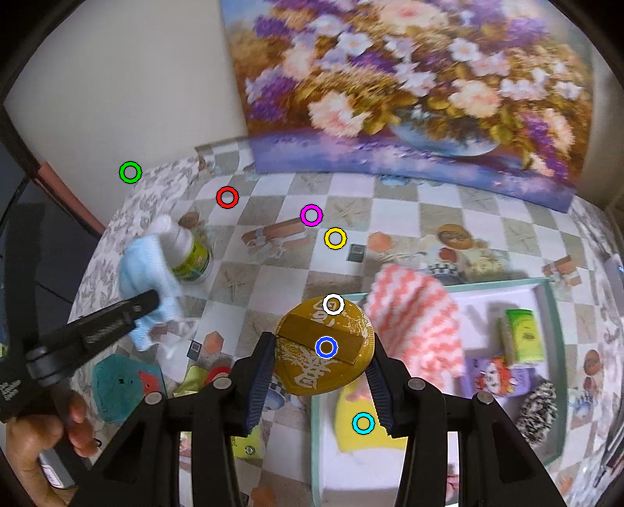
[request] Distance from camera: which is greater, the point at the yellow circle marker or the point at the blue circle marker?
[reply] point at the yellow circle marker
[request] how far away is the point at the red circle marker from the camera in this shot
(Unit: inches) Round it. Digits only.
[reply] 15
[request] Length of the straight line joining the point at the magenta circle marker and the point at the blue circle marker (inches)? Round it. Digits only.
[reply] 10
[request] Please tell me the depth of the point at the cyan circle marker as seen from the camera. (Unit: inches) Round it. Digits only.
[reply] 7
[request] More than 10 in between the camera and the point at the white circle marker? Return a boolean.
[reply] false
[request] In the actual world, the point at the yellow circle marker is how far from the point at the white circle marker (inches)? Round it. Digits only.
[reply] 8
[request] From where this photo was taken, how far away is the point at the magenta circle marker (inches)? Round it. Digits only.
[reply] 13
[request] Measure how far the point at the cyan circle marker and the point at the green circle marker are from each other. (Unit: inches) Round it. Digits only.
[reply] 38
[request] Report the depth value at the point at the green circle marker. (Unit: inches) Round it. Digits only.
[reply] 24
